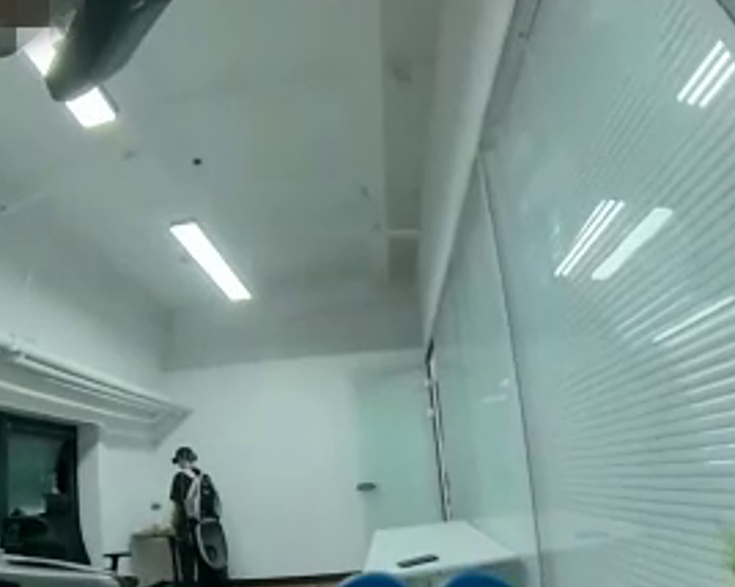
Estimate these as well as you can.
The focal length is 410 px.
Which is at less depth: point <599, 410> or point <396, 37>?
=> point <599, 410>
Need depth of point <281, 292> from the camera. In cm, please. No need to be exact. Leave out the unit.
=> 531
From the camera's point of view, is point <621, 220> or point <275, 336> farther away?
=> point <275, 336>
Roughly how far is point <316, 552> from point <275, 336> in the actual scene in cm? No need to be exact. Leave out the unit.
=> 261
How far is point <281, 292> away from point <599, 410> in cm? No need to be exact. Leave out the unit.
=> 482
What distance is point <316, 552> from the camera at in cm? No need to be exact. Leave out the unit.
=> 395
How far away does point <338, 379> sit from the point where this was shot in cm? No need to be exact. Leave out the unit.
=> 476
Can you estimate how far point <338, 379> is from point <621, 220> in cm? No need to be exact. Leave out the unit.
=> 429
